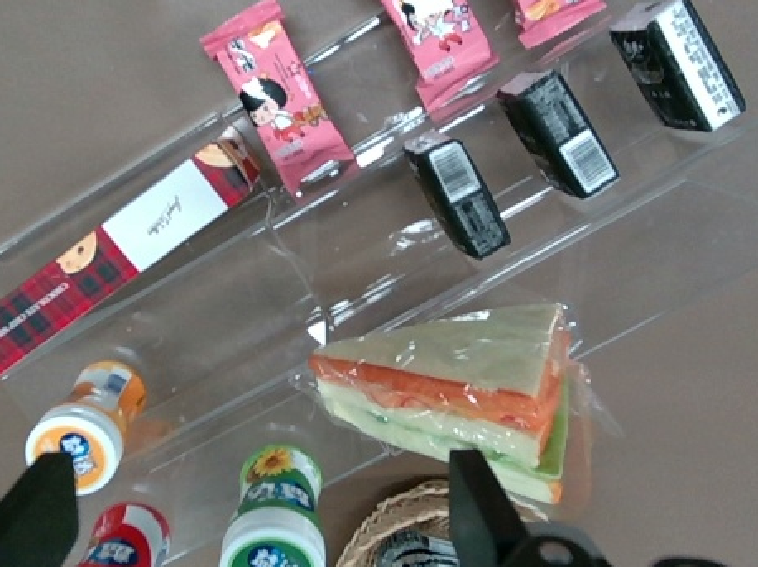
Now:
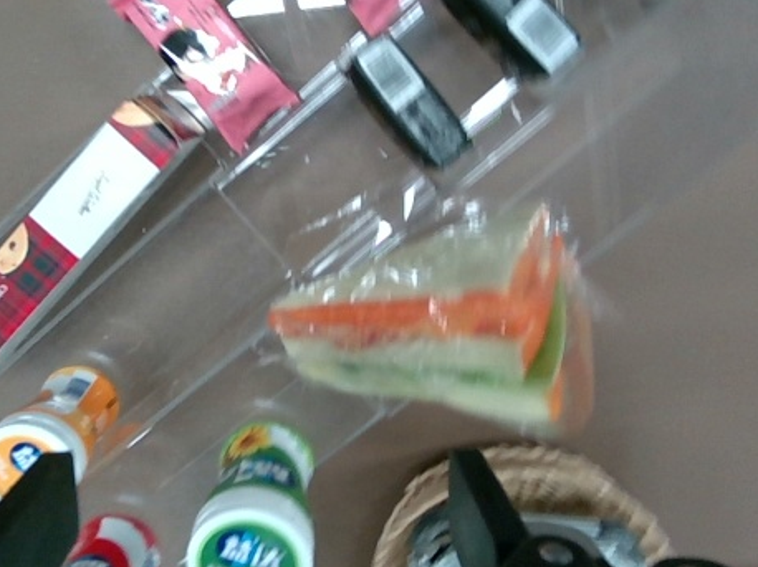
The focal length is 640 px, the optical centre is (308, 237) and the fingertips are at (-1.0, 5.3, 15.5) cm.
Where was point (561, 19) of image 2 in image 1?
[605, 151]
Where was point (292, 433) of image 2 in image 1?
[309, 459]
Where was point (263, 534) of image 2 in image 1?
[289, 551]
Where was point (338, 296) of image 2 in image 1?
[380, 358]
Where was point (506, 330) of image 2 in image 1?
[528, 427]
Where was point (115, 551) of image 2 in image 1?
[138, 537]
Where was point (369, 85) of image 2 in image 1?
[433, 177]
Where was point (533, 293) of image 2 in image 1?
[551, 396]
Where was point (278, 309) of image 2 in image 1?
[320, 355]
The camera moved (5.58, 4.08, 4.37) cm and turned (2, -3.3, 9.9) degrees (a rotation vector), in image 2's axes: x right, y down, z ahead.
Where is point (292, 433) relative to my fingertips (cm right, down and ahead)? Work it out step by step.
In image 1: (309, 459)
Lens distortion: small
With the camera's turn undone = (309, 459) rotated by (-2, 3.3, -9.9) degrees = (387, 478)
Parallax in x = 387 − 292 = 95 px
Pixels from centre = 387 − 308 = 79 px
Depth = (focal length × move right − pixels from centre × move ahead) / parallax = (640 × 5.58 − 79 × 4.37) / 95 = (3571.2 − 345.23) / 95 = 3225.97 / 95 = 34.0 cm
Right of the camera = (x − centre x) × depth / focal length = (292 − 308) × 34.0 / 640 = -0.8 cm
Down from the camera = (y − centre y) × depth / focal length = (433 − 237) × 34.0 / 640 = 10.4 cm
Offset = (right, down, depth) − fingertips = (-0.8, 10.4, 34.0) − (-1.0, 5.3, 15.5) = (0.2, 5.1, 18.5) cm
Would closing now pinch that exact spot? no
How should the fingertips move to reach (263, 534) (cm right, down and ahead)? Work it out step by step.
In image 1: (289, 551)
Lens distortion: small
With the camera's turn undone = (289, 551) rotated by (-2, 3.3, -9.9) degrees = (383, 575)
Parallax in x = 383 − 263 = 120 px
Pixels from centre = 383 − 308 = 75 px
Depth = (focal length × move right − pixels from centre × move ahead) / parallax = (640 × 5.58 − 75 × 4.37) / 120 = (3571.2 − 327.75) / 120 = 3243.45 / 120 = 27.0 cm
Right of the camera ≈ -1.9 cm
Down from the camera ≈ 12.7 cm
Offset = (right, down, depth) − fingertips = (-1.9, 12.7, 27.0) − (-1.0, 5.3, 15.5) = (-0.9, 7.4, 11.5) cm
Would closing now pinch that exact spot? no
